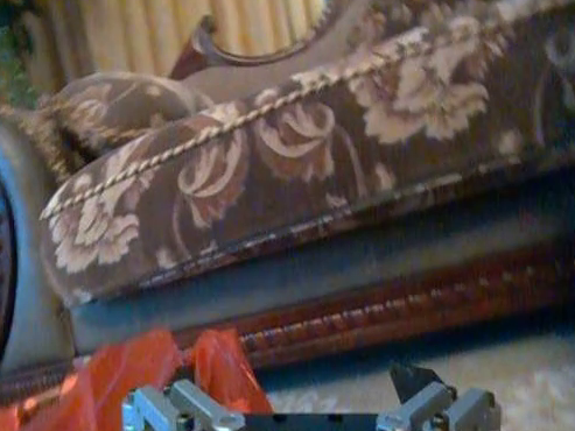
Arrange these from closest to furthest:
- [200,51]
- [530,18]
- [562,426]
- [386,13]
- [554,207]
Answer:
1. [562,426]
2. [530,18]
3. [554,207]
4. [386,13]
5. [200,51]

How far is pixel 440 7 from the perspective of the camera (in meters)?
1.19

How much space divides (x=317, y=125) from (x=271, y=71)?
1008 mm

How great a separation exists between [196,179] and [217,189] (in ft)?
0.14

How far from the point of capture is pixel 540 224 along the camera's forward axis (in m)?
0.66

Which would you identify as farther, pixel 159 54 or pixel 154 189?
pixel 159 54

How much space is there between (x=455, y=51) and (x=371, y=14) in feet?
2.41

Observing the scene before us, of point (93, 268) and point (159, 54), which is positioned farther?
point (159, 54)

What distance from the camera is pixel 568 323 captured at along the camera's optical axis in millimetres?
741

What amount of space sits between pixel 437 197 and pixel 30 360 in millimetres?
899

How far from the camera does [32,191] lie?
0.81 m

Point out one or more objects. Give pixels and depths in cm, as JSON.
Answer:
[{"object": "sofa", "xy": [309, 147], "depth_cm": 63.0}]

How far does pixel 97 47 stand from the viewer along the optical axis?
7.836 feet

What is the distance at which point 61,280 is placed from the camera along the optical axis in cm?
71.5

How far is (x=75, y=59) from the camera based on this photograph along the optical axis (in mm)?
2411

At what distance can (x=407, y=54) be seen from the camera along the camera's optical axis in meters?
0.62

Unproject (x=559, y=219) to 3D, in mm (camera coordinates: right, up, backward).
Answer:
(468, -6, -659)

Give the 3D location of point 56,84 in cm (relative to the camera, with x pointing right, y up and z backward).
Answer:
(-149.0, 63.2, -243.1)
